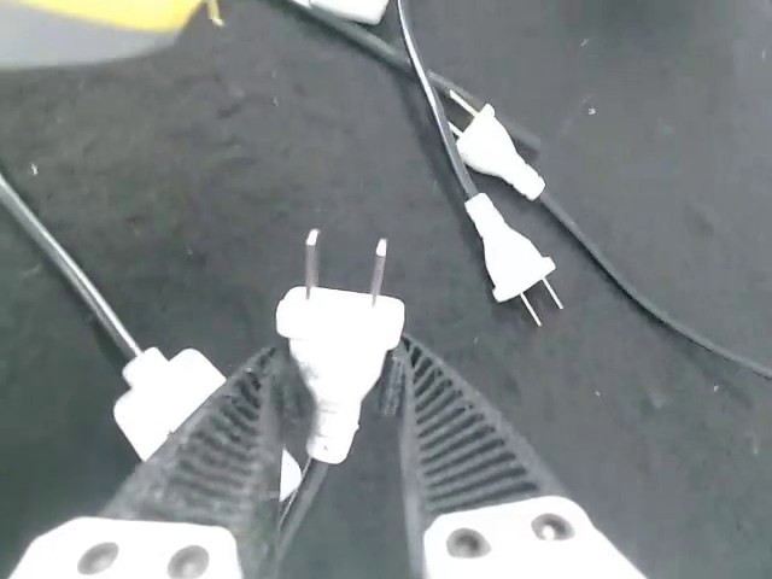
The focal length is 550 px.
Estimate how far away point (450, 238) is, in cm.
20.9
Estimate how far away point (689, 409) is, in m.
0.23
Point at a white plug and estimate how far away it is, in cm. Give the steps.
Pixel: (486, 147)
Edges: (467, 163), (508, 134)
Apparent span = √((508 - 467)² + (163 - 134)²) = 50 px
Physical span ≈ 2.0 cm
Distance = focal length × physical span / apparent span = 550 × 2.0 / 50 = 22.0 cm
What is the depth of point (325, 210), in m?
0.20
